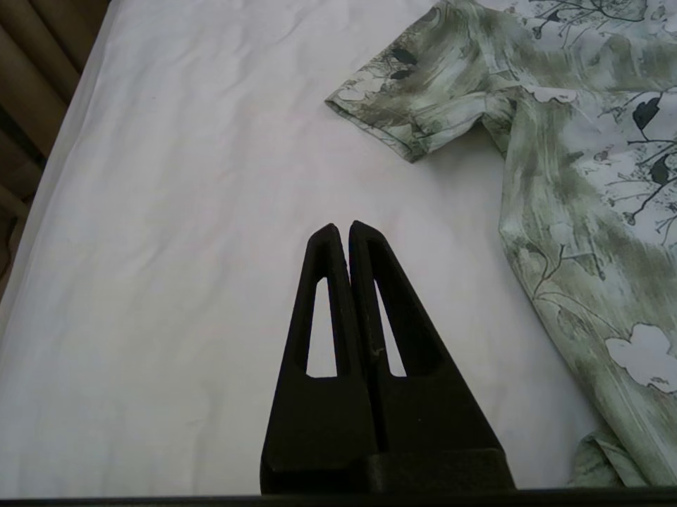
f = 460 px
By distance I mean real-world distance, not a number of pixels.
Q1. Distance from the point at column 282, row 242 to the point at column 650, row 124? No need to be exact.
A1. 28 cm.

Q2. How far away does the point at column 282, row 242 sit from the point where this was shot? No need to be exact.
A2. 36 cm.

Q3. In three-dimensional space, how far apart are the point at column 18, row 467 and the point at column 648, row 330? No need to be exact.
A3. 42 cm.

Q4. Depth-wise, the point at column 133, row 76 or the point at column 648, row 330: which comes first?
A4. The point at column 648, row 330.

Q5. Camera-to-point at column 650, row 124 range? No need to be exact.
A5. 34 cm.

